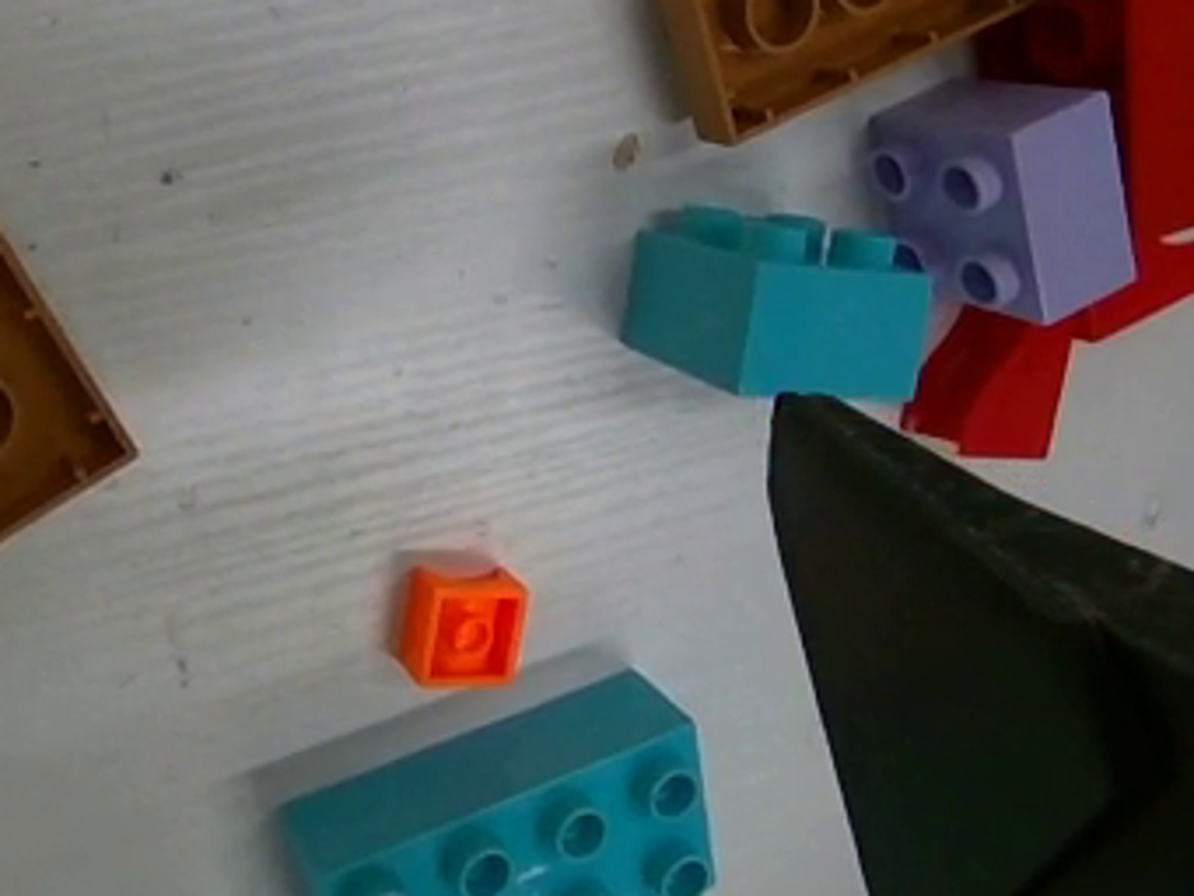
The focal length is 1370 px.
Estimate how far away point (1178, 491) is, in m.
0.27
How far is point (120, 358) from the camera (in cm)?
18.8
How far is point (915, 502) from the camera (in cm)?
10.8
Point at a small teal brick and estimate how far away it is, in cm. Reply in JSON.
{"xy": [460, 866], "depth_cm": 19.9}
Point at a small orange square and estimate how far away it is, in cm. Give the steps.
Position in the image: (460, 621)
Edges: (404, 626), (523, 626)
Size in the image = 523 − 404 = 119 px
Actual size ≈ 1.8 cm
Depth = focal length × actual size / size in the image = 1370 × 1.8 / 119 = 20.7 cm
